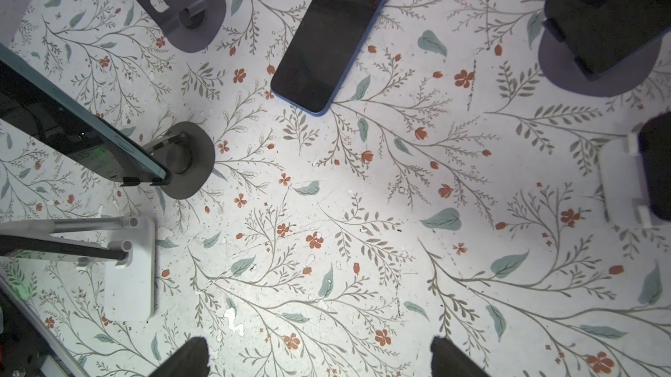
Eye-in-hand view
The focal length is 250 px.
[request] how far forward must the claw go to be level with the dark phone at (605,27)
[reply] 133 millimetres
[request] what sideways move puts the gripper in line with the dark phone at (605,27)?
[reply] 192 millimetres right
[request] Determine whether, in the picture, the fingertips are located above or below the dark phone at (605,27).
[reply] below
